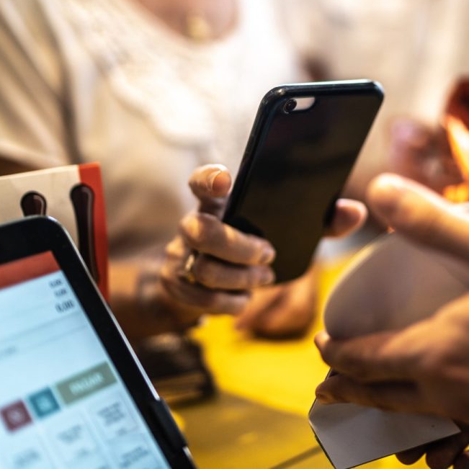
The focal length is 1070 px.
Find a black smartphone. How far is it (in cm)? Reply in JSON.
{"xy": [300, 166], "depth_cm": 67.4}
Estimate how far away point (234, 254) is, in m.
0.687
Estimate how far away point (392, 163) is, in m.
0.991
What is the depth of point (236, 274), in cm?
70.9
